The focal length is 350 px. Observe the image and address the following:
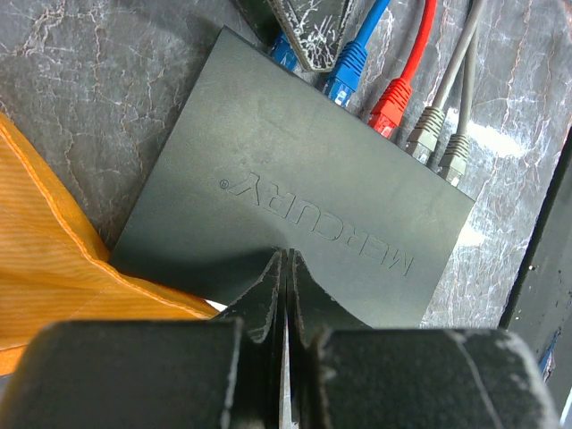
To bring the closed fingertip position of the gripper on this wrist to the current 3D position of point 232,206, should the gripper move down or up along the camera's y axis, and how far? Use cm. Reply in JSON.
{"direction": "up", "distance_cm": 2.2}

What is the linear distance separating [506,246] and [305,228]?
0.592 ft

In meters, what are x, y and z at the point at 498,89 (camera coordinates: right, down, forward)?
(0.136, -0.083, 0.227)

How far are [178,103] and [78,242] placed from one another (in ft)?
0.232

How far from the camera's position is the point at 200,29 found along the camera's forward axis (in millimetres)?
150

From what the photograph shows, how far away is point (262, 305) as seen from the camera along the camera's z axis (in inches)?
3.51

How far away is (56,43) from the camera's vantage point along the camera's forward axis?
0.427 feet

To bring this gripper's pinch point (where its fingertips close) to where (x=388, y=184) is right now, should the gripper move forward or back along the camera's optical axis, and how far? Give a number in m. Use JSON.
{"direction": "forward", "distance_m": 0.021}

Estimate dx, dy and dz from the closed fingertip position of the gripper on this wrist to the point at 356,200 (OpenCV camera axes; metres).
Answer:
(0.032, -0.026, 0.015)

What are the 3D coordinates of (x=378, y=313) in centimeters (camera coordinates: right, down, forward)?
(4.5, 5.0, 18.1)

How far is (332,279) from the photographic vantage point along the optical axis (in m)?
0.166

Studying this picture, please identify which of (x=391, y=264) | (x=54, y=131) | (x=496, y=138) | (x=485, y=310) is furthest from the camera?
(x=485, y=310)

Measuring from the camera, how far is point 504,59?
22.5 cm

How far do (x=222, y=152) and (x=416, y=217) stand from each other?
0.343ft

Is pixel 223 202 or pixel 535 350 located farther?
pixel 535 350

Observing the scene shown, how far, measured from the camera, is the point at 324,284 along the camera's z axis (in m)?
0.165

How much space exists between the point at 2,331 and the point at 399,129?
204 millimetres

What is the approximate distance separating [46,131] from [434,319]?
239 millimetres

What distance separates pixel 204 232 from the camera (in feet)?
0.454

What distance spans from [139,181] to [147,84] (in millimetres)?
41

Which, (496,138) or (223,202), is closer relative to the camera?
(223,202)

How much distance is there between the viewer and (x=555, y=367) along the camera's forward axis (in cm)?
29.7

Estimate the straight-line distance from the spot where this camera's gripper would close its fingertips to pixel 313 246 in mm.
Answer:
16

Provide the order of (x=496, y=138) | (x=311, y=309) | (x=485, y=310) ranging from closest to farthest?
(x=311, y=309), (x=496, y=138), (x=485, y=310)

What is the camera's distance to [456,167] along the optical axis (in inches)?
7.83

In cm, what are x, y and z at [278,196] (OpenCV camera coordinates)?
(-0.5, -0.8, 14.9)

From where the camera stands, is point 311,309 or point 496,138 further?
point 496,138
